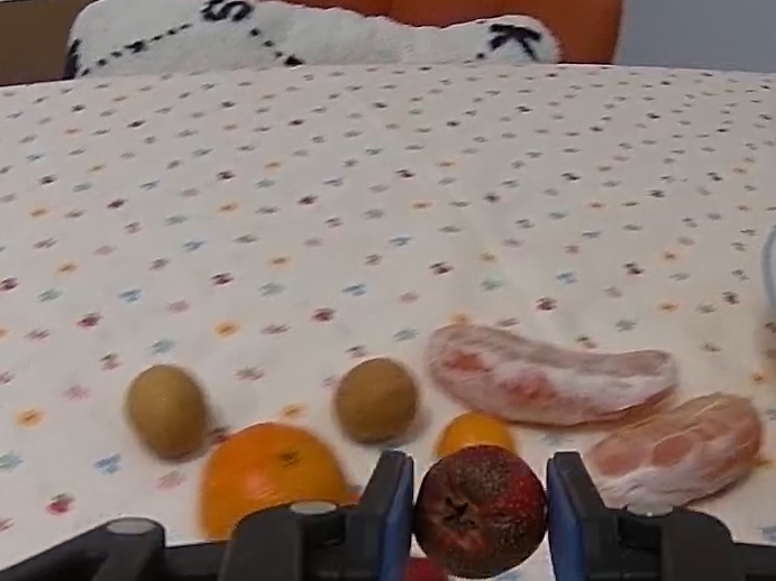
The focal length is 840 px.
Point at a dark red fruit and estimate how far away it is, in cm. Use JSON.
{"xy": [480, 513], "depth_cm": 13.3}
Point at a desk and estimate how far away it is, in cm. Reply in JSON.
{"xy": [270, 199], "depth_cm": 37.9}
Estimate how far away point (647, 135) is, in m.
0.508
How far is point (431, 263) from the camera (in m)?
0.355
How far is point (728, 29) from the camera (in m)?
1.516
